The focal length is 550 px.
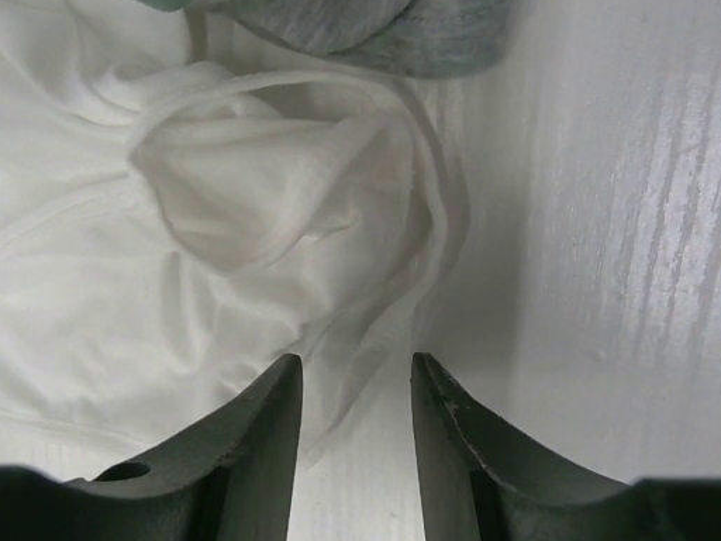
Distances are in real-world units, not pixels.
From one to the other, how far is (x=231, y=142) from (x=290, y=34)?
28 mm

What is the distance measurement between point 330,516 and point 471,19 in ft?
0.480

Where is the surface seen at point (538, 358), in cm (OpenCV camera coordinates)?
(4.6, 2.3, 14.0)

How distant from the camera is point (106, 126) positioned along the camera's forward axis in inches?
4.70

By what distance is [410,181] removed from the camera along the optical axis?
131mm

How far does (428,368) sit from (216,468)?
0.065 m

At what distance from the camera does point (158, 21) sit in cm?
12.1

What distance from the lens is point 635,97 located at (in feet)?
0.389

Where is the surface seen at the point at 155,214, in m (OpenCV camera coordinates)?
(-0.044, -0.012, 0.120)

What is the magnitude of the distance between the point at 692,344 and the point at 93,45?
151 mm

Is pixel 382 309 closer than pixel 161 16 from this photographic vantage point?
No

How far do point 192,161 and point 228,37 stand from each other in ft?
0.133

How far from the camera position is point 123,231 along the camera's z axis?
13.4cm

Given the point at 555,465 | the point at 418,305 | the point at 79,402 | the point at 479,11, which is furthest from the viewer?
the point at 79,402

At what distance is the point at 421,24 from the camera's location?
4.73 inches

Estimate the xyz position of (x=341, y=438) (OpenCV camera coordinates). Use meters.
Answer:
(-0.006, 0.050, 0.163)

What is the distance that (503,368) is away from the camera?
0.470 feet

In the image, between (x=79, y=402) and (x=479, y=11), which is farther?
(x=79, y=402)

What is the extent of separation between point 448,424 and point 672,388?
0.239 ft

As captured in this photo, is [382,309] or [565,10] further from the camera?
[382,309]

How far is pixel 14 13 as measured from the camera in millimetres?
117

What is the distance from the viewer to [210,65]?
0.122 metres

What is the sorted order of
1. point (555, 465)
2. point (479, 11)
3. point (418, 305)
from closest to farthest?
1. point (555, 465)
2. point (479, 11)
3. point (418, 305)
